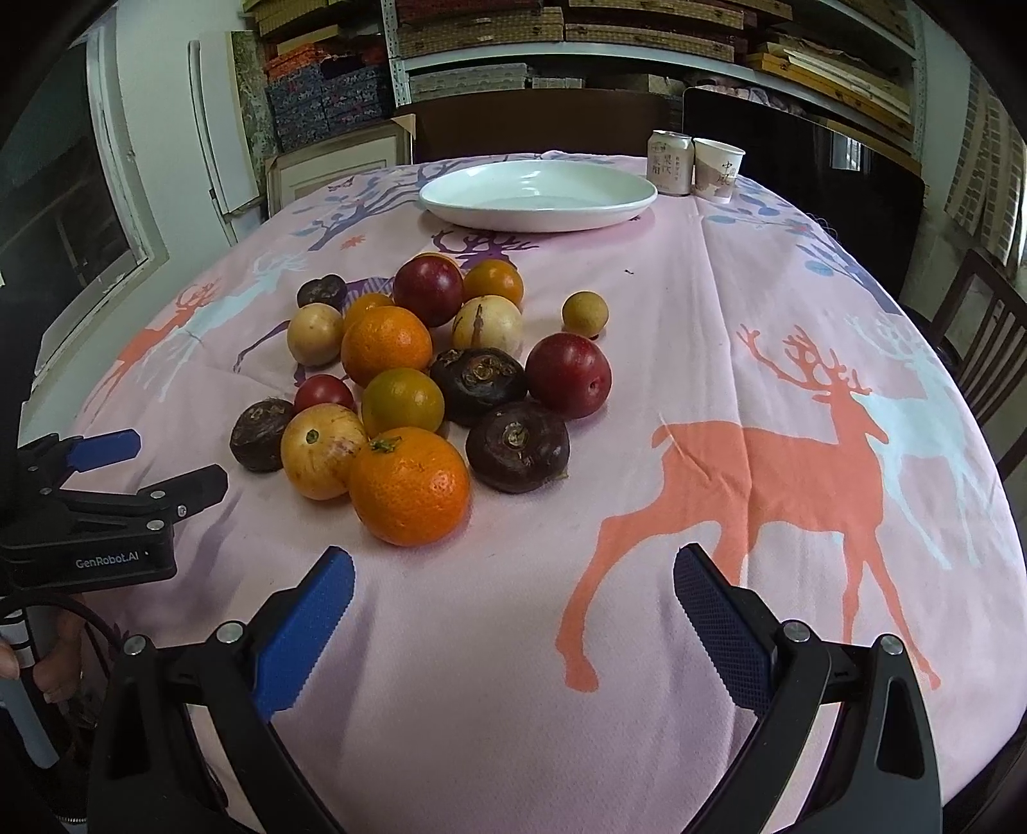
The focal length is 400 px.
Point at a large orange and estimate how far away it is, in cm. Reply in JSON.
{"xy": [408, 479], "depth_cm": 12.7}
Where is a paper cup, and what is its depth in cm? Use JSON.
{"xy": [718, 160], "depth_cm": 36.5}
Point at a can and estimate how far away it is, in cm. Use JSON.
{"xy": [672, 151], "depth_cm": 38.3}
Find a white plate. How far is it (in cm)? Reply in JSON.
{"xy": [522, 195], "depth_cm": 41.4}
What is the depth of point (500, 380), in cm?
18.0
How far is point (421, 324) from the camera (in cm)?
19.2
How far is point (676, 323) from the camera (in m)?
0.231
